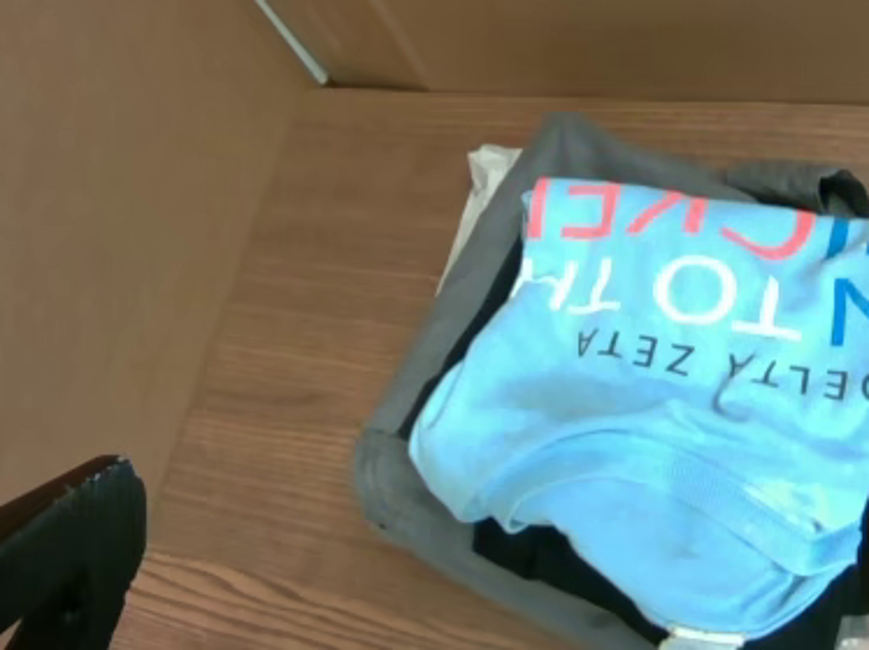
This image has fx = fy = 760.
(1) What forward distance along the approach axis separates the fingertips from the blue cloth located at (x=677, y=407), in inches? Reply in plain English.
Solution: Measured along the approach axis, the fingertips are short of the blue cloth located at (x=677, y=407) by 7.6 inches.
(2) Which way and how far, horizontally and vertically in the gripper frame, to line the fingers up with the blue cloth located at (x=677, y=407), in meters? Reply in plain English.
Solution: The sideways and vertical offset from the gripper's axis to the blue cloth located at (x=677, y=407) is 0.075 meters to the right and 0.141 meters down.
